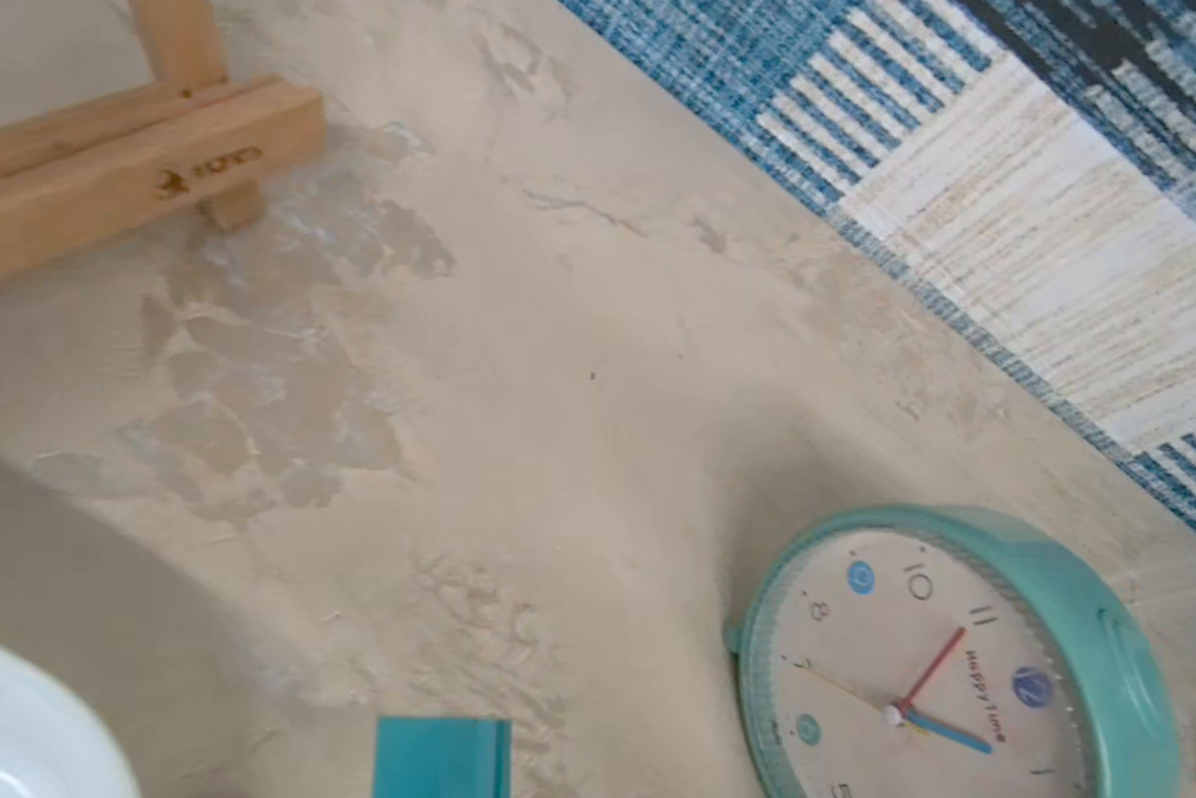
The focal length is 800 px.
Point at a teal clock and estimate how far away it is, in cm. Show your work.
Pixel: (961, 733)
Edges: (760, 775), (1156, 667)
Apparent span = √((1156 − 760)² + (775 − 667)²) = 410 px
Real span ≈ 12.8 cm
Depth = focal length × real span ÷ apparent span = 800 × 12.8 ÷ 410 = 25.0 cm
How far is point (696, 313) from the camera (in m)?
0.39
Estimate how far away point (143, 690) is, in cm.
22.8
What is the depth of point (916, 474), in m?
0.41
